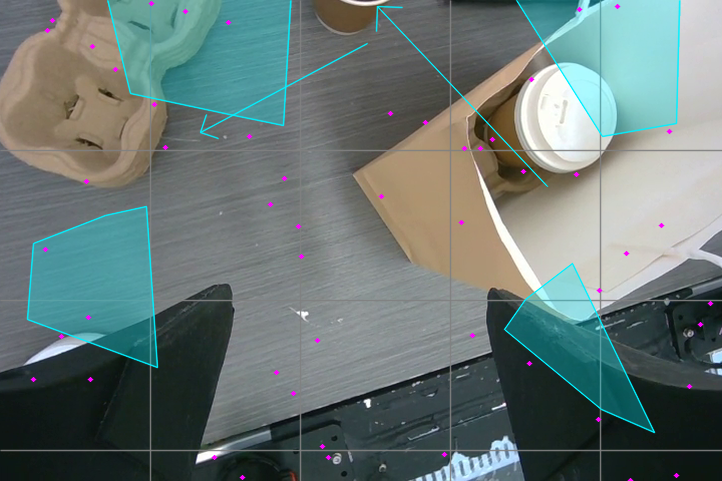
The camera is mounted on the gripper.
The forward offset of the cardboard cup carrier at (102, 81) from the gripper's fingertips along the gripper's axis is 24.4 centimeters.
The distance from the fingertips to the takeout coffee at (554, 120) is 27.8 centimeters.
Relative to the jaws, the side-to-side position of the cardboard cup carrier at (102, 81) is 21.2 centimeters to the left.
